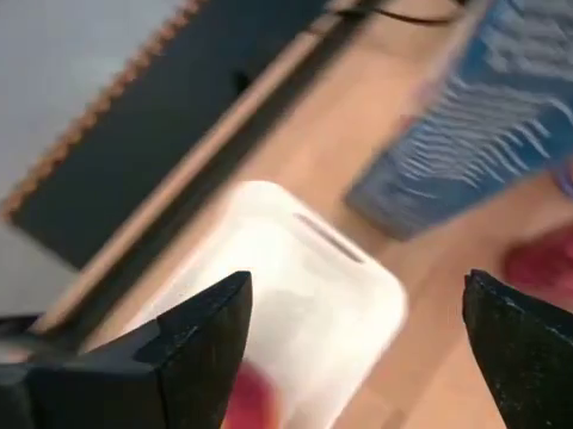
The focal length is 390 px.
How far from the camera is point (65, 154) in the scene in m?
0.34

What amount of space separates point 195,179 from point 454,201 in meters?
0.21

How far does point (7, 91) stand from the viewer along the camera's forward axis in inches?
47.31

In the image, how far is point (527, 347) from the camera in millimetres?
72

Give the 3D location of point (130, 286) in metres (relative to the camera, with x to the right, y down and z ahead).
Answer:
(-0.120, 0.056, 0.309)

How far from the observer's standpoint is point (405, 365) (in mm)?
309

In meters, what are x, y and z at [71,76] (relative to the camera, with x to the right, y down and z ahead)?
(-0.649, -0.417, 1.221)

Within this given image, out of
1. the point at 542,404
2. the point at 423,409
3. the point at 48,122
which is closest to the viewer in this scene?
the point at 542,404

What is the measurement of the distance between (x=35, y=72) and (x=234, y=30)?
3.694 ft

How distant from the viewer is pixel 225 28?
0.38 meters

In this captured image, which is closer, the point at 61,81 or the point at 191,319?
the point at 191,319

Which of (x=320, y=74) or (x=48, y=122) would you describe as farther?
(x=48, y=122)

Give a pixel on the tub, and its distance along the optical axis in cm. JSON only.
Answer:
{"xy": [289, 297], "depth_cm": 31.5}

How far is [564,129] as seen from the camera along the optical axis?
0.376ft

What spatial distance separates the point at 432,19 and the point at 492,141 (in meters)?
0.30

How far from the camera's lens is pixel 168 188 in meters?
0.32

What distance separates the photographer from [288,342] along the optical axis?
1.005 ft

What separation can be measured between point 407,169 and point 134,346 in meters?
0.17
